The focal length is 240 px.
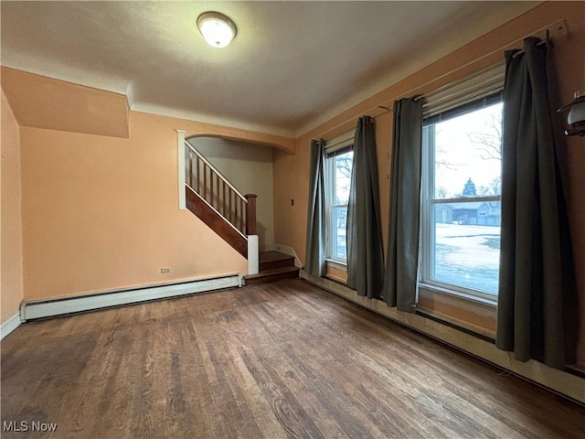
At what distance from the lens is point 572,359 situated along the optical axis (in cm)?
148

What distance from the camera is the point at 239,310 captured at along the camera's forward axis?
2.93 metres

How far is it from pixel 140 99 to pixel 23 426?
10.7 ft

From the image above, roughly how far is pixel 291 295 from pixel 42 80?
12.1 ft

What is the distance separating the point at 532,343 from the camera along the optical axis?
61.6 inches

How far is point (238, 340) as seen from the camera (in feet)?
7.30

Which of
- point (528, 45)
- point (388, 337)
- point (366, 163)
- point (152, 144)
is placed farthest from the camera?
point (152, 144)

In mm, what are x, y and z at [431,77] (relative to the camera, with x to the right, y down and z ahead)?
(1296, -1322, 2230)

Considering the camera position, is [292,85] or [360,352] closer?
[360,352]

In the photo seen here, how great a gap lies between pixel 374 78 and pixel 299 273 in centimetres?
316

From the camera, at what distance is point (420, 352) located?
2018 millimetres

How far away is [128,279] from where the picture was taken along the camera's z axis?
3.19 metres

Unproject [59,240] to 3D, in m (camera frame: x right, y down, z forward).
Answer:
(-2.78, 0.25, 2.87)

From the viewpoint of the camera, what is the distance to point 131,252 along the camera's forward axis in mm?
3213

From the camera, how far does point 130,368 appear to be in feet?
6.00

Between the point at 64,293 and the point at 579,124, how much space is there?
15.4 ft

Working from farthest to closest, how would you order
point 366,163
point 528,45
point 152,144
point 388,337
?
point 152,144, point 366,163, point 388,337, point 528,45

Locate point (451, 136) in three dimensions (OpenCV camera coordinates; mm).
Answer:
(1443, -752, 2182)

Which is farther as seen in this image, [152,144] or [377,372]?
[152,144]

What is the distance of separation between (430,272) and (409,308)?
41cm

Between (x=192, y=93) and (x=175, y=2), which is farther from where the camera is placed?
(x=192, y=93)

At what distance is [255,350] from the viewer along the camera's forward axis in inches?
81.0

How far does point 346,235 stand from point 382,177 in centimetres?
88
